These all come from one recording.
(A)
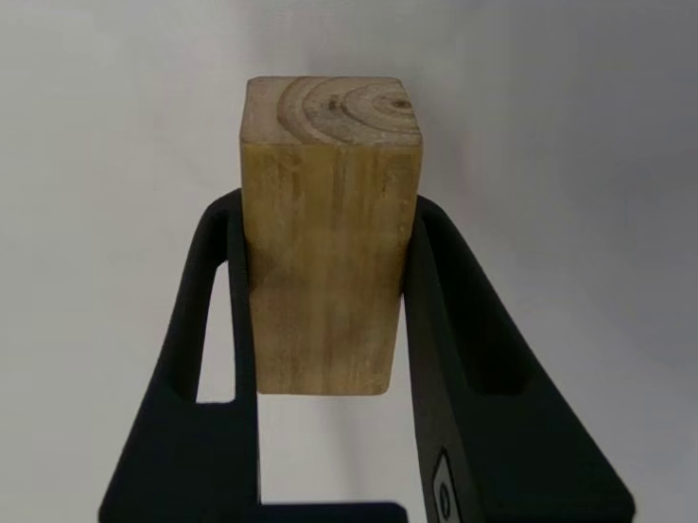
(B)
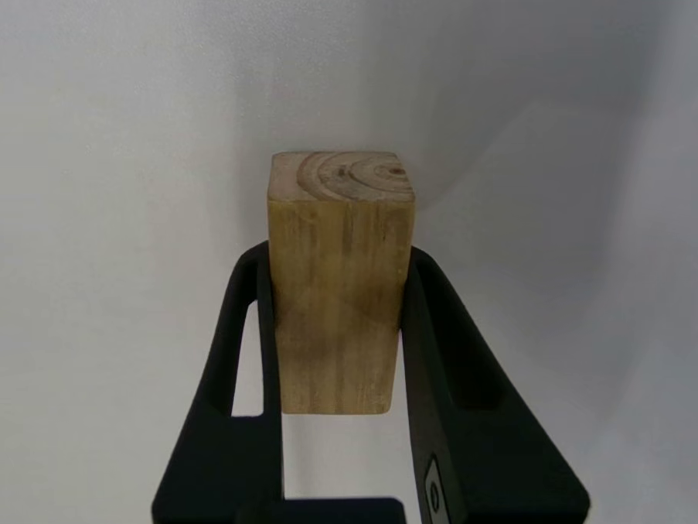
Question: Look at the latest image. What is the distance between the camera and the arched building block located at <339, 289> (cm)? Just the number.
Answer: 10.2

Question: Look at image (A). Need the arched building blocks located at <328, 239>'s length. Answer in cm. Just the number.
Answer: 6.4

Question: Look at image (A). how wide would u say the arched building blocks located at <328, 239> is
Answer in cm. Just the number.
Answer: 2.9

